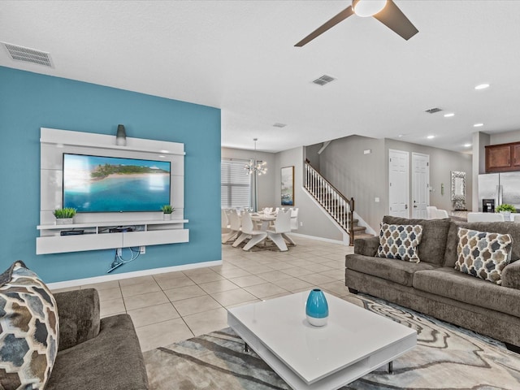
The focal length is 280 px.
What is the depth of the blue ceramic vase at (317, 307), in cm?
180.2
